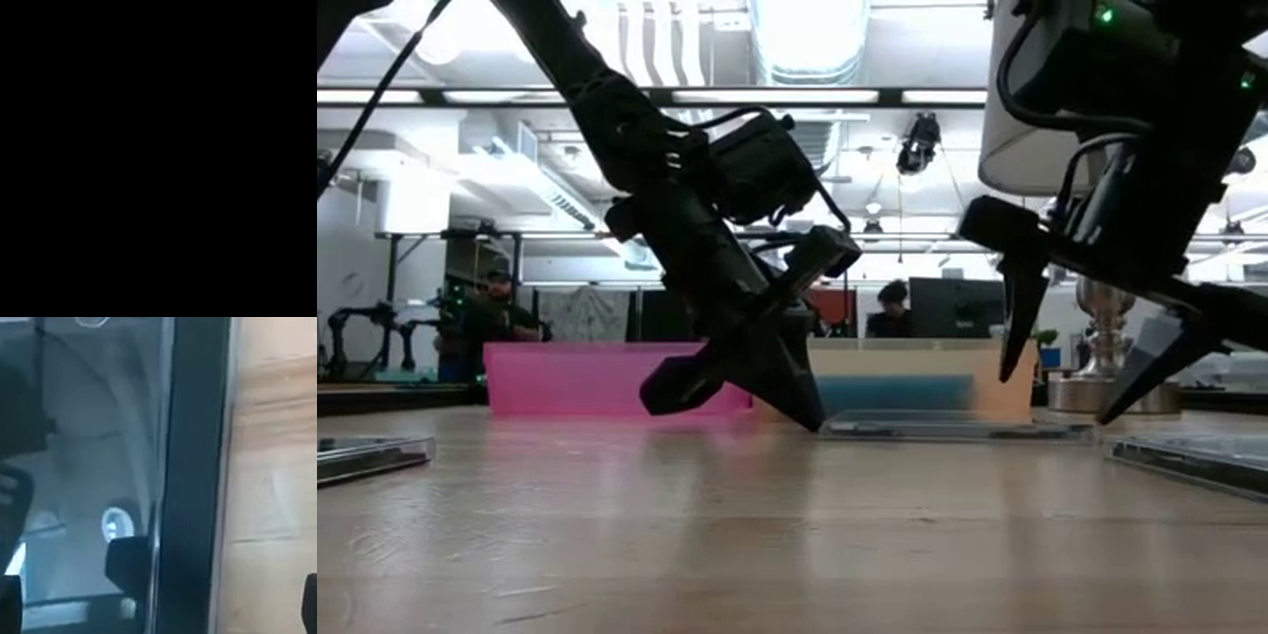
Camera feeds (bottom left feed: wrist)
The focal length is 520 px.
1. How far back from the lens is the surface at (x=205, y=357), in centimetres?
12
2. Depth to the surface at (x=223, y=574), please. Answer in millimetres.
124
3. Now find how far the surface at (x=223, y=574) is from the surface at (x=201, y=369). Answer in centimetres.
5
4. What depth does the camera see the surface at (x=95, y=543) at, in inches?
5
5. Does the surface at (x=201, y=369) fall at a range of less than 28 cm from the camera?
Yes.
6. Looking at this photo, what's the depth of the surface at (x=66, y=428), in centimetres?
13
